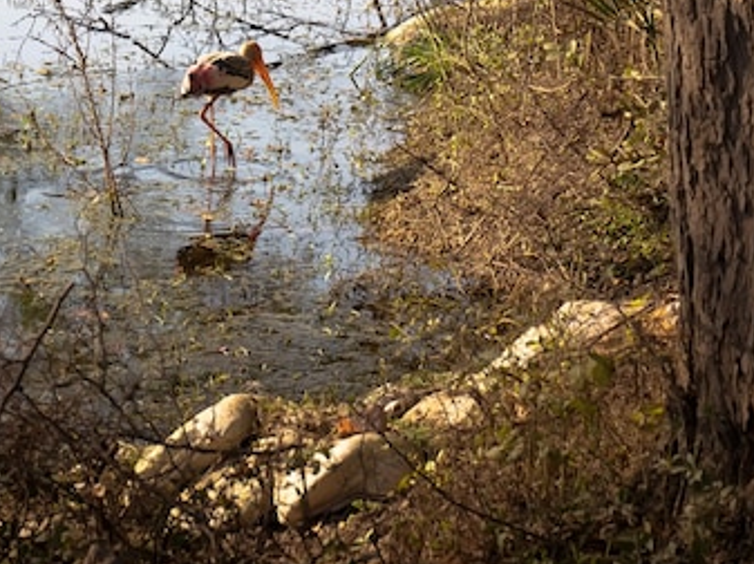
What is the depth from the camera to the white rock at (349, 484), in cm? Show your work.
Edge pixels: (273, 500), (407, 455)
Real size across the view ≈ 39.6 cm
Size in the image = √((407 − 273)² + (500 − 455)²) = 141 px
Focal length ≈ 1930 px
Distance from the camera = focal length × real size ÷ size in the image = 1930 × 39.6 ÷ 141 = 542.0 cm
